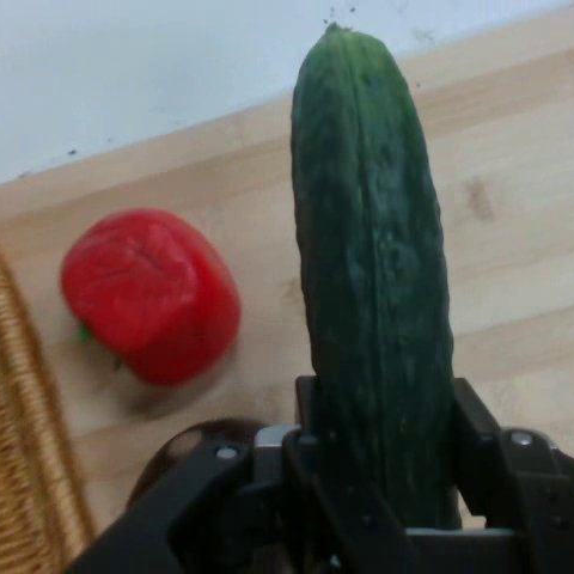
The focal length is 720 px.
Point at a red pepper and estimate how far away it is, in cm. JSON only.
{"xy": [153, 295], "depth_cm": 30.2}
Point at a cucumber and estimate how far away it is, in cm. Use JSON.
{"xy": [372, 275], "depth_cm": 14.9}
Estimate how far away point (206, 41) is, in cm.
38.9
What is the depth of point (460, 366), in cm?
34.1
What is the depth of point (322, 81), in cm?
15.9
